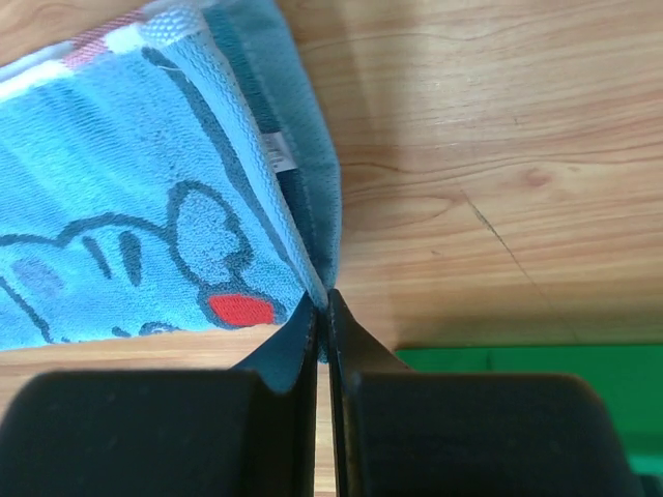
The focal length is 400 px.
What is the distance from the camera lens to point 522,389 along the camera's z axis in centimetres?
3.3

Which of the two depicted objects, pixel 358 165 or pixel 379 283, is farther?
pixel 379 283

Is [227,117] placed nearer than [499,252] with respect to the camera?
Yes

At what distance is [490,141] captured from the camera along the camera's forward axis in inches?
5.42

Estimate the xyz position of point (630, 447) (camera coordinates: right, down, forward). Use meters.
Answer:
(0.117, 0.078, 0.153)

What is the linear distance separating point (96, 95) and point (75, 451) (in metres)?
0.14

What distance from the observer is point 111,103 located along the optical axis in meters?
0.14

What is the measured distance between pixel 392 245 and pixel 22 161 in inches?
6.03

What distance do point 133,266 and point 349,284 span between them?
3.99 inches

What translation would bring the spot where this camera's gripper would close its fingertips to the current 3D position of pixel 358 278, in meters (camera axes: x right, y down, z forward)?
(0.016, -0.006, 0.036)

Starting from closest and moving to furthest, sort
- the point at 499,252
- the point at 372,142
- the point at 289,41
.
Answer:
the point at 289,41 → the point at 372,142 → the point at 499,252

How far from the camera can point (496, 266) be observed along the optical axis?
0.564 ft

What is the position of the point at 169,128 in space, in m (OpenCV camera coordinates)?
(-0.056, -0.042, 0.143)

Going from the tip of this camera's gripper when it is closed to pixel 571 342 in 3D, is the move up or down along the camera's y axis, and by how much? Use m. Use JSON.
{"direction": "down", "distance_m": 0.027}

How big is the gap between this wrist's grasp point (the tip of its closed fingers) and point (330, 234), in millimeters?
27

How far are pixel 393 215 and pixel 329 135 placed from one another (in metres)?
0.04

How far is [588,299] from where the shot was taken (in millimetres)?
178

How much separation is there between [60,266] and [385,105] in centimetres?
16.9

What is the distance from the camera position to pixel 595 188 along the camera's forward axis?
0.473 ft

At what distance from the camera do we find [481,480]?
0.03 meters

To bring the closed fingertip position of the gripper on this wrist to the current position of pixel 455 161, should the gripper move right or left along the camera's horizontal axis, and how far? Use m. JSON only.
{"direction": "right", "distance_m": 0.047}

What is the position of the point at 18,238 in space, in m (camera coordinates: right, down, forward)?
(-0.143, -0.004, 0.184)

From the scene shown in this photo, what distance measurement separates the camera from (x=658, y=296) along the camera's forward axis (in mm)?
172

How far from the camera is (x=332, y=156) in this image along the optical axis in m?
0.14

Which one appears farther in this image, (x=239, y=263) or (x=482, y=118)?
(x=239, y=263)

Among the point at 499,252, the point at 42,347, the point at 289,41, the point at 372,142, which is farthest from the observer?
the point at 42,347
